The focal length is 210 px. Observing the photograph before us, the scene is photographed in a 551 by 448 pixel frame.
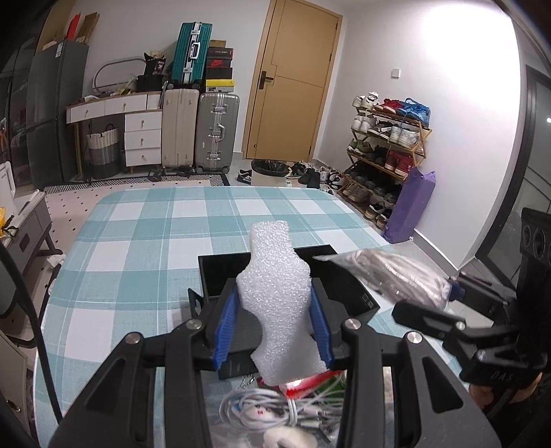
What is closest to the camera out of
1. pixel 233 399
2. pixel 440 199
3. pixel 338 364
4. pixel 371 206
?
pixel 338 364

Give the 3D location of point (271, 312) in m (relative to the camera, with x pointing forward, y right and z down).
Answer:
(0.099, -0.002, 0.041)

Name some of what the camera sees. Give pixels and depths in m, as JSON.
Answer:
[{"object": "teal checked tablecloth", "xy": [138, 241], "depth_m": 0.318}, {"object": "open black box", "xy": [220, 276], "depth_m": 0.243}]

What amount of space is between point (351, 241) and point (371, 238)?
71mm

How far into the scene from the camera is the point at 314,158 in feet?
8.627

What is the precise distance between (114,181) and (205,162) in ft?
2.814

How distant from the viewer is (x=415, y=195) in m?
1.146

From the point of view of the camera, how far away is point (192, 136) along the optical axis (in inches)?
61.87

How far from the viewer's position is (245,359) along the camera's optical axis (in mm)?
152

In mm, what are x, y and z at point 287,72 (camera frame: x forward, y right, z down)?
(1862, 143, -1728)

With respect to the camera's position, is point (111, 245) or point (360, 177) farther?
point (360, 177)

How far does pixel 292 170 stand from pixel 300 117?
0.814 meters

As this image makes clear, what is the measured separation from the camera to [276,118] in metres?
2.175

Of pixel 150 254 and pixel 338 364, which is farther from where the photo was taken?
pixel 150 254

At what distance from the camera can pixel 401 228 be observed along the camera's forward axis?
127.8 centimetres

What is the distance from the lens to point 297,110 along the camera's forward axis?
7.155ft

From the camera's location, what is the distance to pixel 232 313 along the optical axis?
0.097 meters

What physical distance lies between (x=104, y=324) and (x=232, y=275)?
18.5 centimetres
